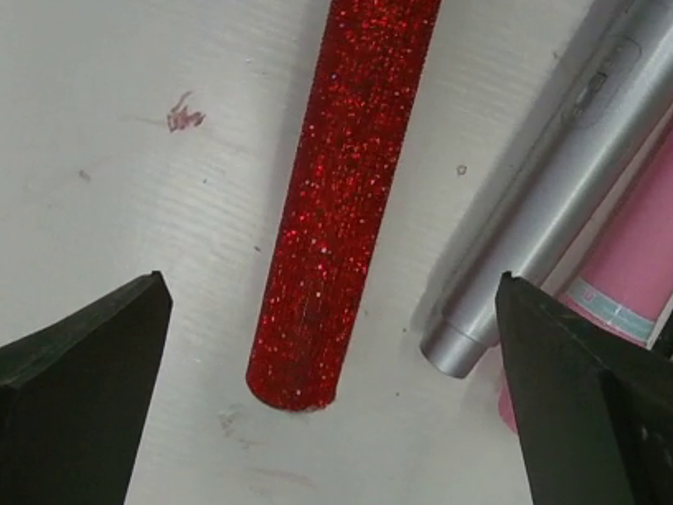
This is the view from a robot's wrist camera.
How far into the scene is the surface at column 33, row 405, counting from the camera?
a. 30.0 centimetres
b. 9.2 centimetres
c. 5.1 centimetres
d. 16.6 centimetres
b. 9.2 centimetres
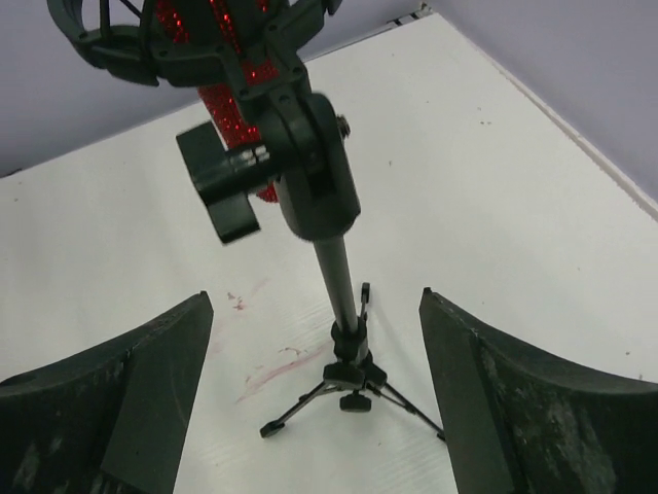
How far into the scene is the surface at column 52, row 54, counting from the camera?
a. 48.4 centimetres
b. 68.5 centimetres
a. 48.4 centimetres
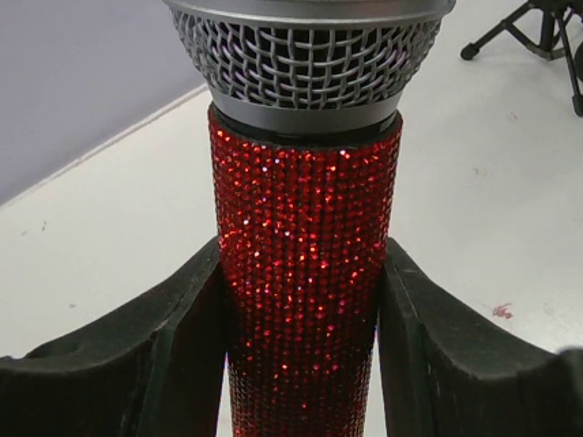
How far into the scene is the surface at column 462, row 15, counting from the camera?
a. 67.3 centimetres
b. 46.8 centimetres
a. 67.3 centimetres
